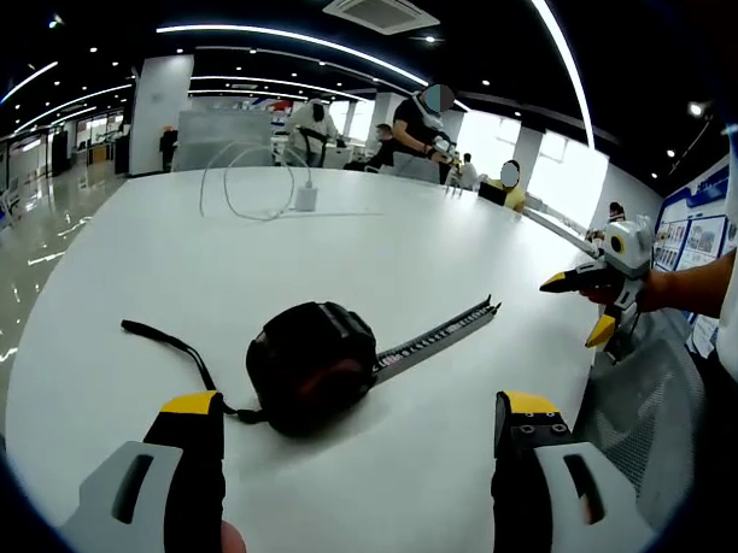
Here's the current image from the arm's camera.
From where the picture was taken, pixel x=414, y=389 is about 0.22 metres away.
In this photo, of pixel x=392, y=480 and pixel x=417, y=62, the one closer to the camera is pixel x=392, y=480.
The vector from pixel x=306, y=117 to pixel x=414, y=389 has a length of 2.90 metres.
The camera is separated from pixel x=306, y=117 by 2.34 metres.
